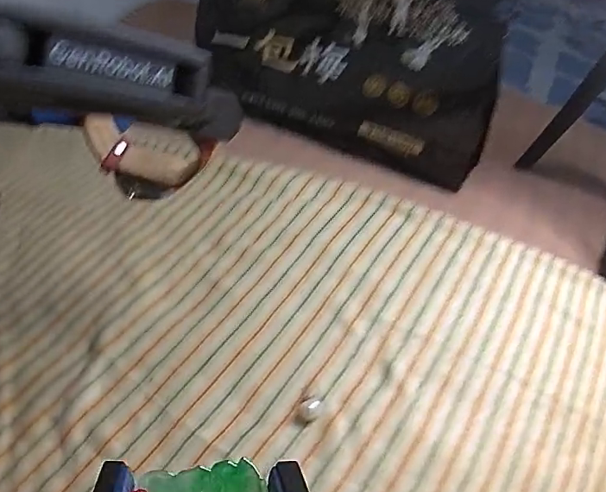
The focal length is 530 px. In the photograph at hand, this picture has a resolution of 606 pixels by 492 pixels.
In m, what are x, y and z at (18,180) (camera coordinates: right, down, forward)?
(-0.197, -0.053, 0.337)

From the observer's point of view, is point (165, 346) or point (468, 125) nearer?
point (165, 346)

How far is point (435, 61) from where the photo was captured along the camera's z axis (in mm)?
339

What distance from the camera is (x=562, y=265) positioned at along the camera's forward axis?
1.012 feet

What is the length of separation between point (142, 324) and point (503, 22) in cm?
29.1

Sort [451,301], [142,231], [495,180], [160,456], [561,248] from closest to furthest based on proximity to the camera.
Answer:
[160,456] → [451,301] → [142,231] → [561,248] → [495,180]

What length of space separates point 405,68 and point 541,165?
150mm

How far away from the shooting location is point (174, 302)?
267 mm

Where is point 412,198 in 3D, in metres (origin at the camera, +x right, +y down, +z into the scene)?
(0.075, -0.034, 0.358)

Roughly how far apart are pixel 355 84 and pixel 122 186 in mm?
211

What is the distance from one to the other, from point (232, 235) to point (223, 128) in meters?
0.118

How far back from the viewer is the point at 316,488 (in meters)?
0.197

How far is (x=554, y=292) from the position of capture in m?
0.293

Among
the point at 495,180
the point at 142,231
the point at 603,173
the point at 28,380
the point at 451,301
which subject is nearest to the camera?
the point at 28,380

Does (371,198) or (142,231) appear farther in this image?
(371,198)

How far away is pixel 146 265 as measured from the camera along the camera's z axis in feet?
0.937

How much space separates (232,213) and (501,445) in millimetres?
200

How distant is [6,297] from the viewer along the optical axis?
0.260 m

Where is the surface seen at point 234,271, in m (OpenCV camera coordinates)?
(-0.037, 0.014, 0.287)

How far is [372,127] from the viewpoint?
373 millimetres

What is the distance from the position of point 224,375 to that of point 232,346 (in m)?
0.017

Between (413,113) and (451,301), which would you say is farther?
(413,113)

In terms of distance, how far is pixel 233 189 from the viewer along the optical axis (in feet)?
1.110
